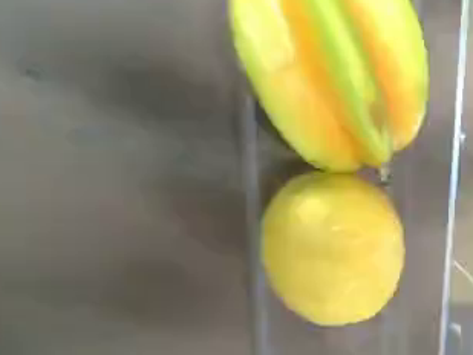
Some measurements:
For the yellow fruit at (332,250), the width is 6.4 centimeters.
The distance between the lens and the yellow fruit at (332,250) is 24.8 centimeters.
